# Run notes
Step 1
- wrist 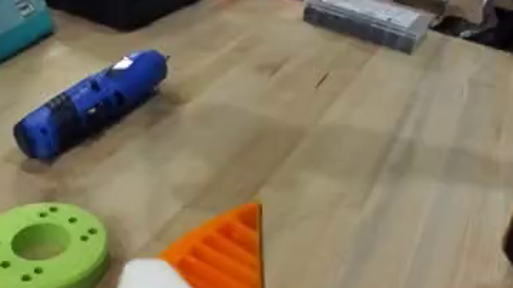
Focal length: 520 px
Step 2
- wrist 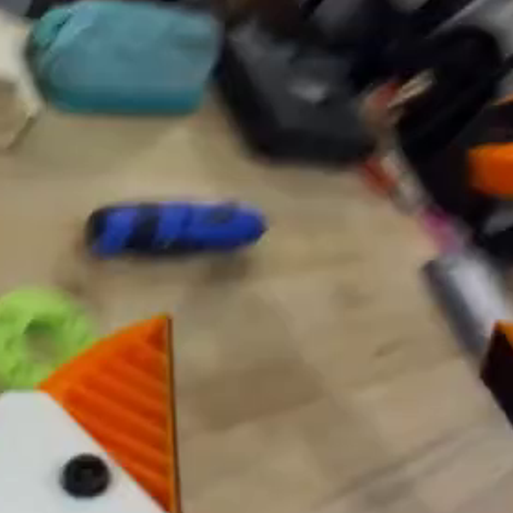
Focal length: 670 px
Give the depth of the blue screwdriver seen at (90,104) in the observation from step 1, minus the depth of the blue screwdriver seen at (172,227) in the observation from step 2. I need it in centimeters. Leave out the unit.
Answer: -10.4
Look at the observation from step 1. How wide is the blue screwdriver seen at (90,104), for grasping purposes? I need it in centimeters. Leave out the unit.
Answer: 4.7
